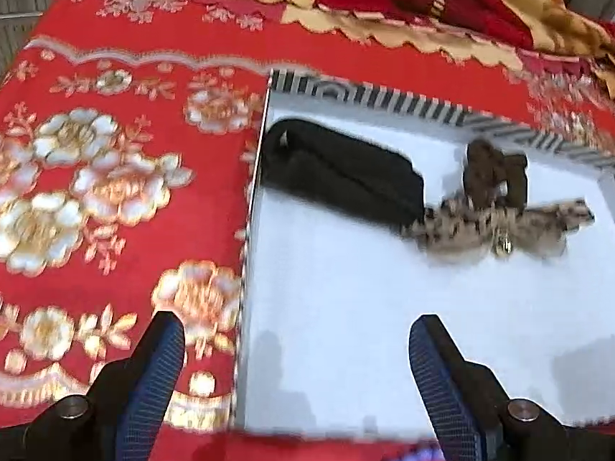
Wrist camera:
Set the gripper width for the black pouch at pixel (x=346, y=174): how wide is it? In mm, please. 47 mm
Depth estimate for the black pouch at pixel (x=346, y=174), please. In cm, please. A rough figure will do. 26 cm
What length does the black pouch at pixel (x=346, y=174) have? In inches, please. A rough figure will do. 4 in
